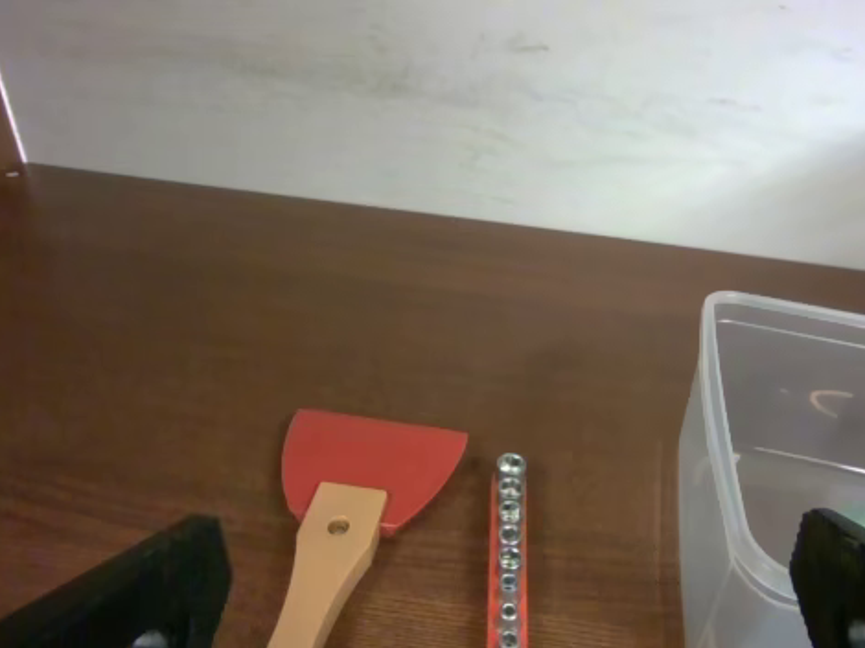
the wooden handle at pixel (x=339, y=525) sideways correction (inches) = left by 3.2
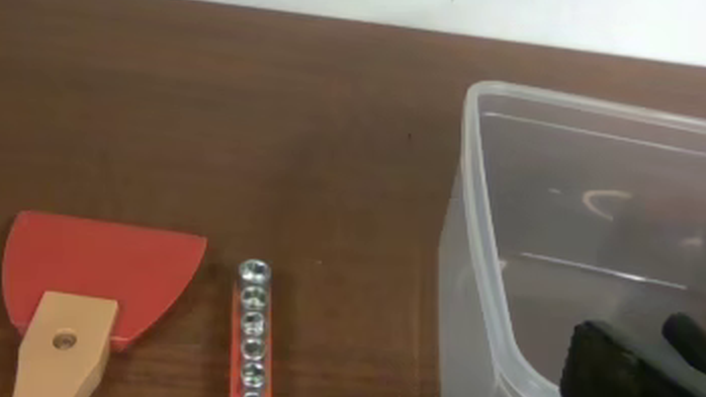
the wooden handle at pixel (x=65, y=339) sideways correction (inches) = left by 3.2
